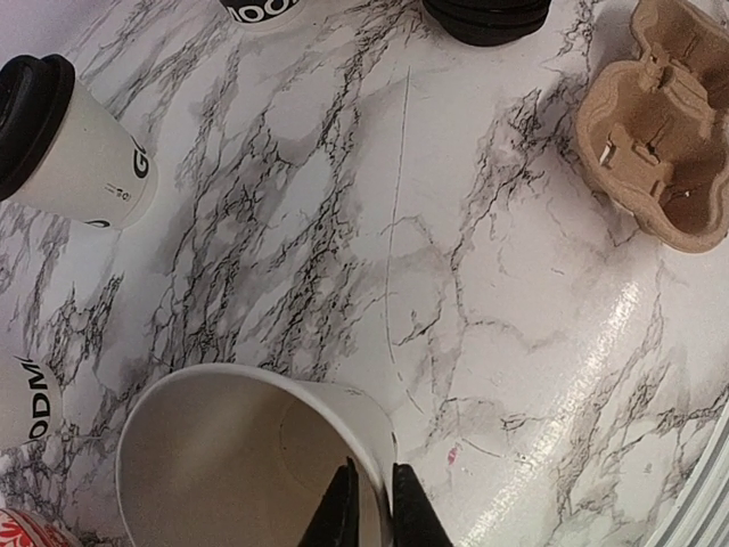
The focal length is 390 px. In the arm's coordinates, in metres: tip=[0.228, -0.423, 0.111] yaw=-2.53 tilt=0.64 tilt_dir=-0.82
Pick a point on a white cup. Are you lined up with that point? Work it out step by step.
White cup: pixel (231, 452)
Going straight down, the gripper lands at: (396, 422)
Gap right in the image ≈ -0.063 m
Gap up in the image ≈ -0.007 m
Image right, in the arm's axes = (cos(yaw), sin(yaw)) = (cos(-2.53), sin(-2.53)) = (-0.819, -0.574)
Image up, in the arm's axes = (-sin(yaw), cos(yaw)) = (0.574, -0.819)
Move = gap right · image right + gap up · image up = -0.063 · (-0.819, -0.574) + (-0.007) · (0.574, -0.819) = (0.048, 0.042) m
Goal = tip + move = (0.228, -0.423) + (0.048, 0.042) = (0.276, -0.381) m
Distance to move = √(0.048² + 0.042²) = 0.064 m
Lined up (within 0.02 m)? 0.064 ≥ 0.02, so no
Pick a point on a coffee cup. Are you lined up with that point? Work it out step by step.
Coffee cup: pixel (72, 164)
Going straight down, the gripper lands at: (396, 422)
Gap right in the image ≈ -0.161 m
Gap up in the image ≈ 0.128 m
Image right, in the arm's axes = (cos(yaw), sin(yaw)) = (cos(-2.53), sin(-2.53)) = (-0.819, -0.574)
Image up, in the arm's axes = (-sin(yaw), cos(yaw)) = (0.574, -0.819)
Move = gap right · image right + gap up · image up = -0.161 · (-0.819, -0.574) + 0.128 · (0.574, -0.819) = (0.205, -0.012) m
Goal = tip + move = (0.228, -0.423) + (0.205, -0.012) = (0.433, -0.435) m
Distance to move = √(0.205² + (-0.012)²) = 0.205 m
Lined up (within 0.02 m)? 0.205 ≥ 0.02, so no
